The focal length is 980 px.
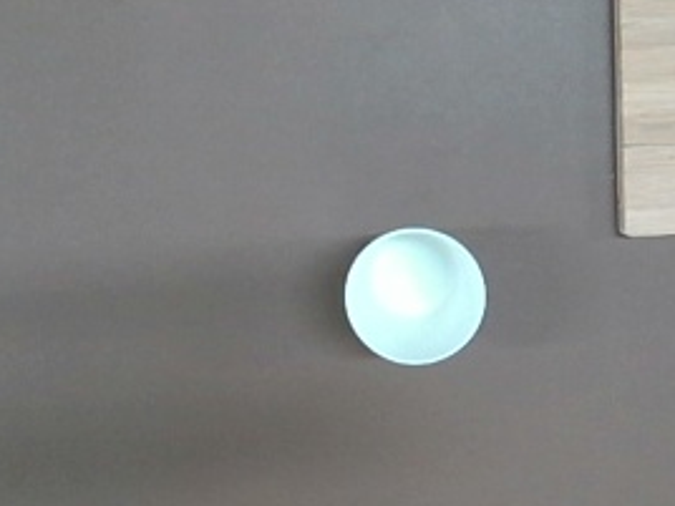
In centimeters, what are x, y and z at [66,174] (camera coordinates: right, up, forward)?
(-16.6, 4.7, 61.7)

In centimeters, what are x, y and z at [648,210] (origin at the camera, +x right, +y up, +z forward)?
(19.0, 2.6, 58.6)

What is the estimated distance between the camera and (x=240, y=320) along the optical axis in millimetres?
623

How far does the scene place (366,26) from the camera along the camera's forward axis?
1.957 feet

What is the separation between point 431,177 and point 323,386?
0.15 m

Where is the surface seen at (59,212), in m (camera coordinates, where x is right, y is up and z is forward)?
(-0.172, 0.024, 0.621)

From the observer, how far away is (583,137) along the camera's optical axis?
1.958ft

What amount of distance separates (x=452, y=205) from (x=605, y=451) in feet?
0.62

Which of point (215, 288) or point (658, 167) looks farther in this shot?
point (215, 288)

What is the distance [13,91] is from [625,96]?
0.37 m

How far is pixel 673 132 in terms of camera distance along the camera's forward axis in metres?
0.58

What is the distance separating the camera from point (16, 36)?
1.998 feet

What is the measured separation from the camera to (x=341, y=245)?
0.61 metres

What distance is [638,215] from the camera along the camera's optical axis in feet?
1.93

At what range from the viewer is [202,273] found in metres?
0.62

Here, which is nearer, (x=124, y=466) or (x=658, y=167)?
(x=658, y=167)

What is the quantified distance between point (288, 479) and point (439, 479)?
99mm

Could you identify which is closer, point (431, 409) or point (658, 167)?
point (658, 167)

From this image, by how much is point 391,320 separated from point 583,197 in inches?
5.58

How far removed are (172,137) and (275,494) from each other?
0.24 metres

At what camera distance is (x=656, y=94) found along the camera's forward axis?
22.75 inches
